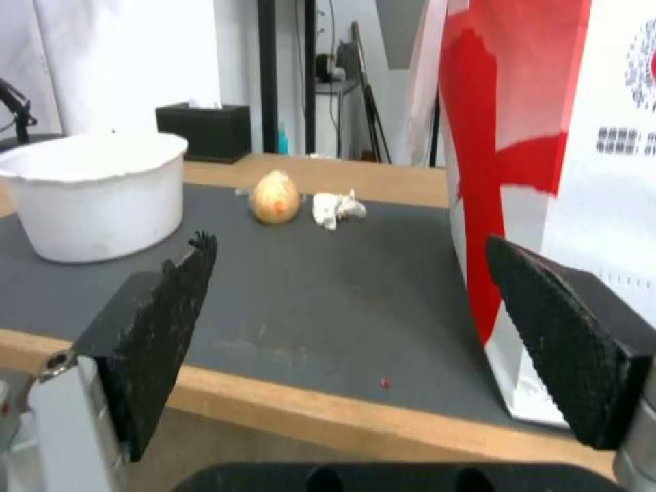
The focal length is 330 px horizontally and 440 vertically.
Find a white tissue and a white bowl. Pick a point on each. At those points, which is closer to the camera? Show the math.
White tissue: at (331, 209), depth ≈ 52.1 cm
White bowl: at (96, 197), depth ≈ 38.4 cm
Depths: 38.4 < 52.1
Closer to the camera: white bowl
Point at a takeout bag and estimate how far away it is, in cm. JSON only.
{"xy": [547, 87], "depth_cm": 19.7}
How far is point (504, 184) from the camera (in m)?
0.23
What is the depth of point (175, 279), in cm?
9.8
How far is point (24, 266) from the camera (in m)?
0.41
